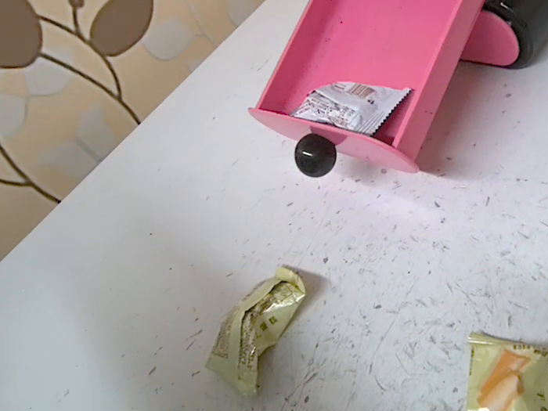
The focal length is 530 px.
**Question:** Depth of point (34, 70) from the viewer, in mm? Just the number.
**Answer:** 724

**Question:** Depth check: is point (149, 193) in front of point (252, 19) from the camera's point of view?
**Answer:** Yep

**Question:** Camera distance of point (153, 355), in mm? Just the number.
**Answer:** 442

**Question:** Tell me the distance between the camera and point (466, 396). Use mm. Just the number.
**Answer:** 249

